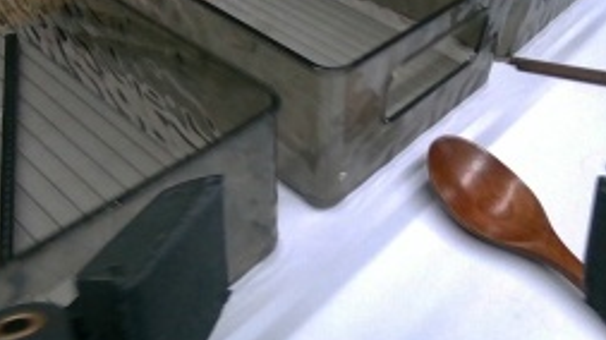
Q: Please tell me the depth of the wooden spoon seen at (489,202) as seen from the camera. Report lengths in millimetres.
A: 230 mm
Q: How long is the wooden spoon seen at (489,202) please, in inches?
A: 3.4 in
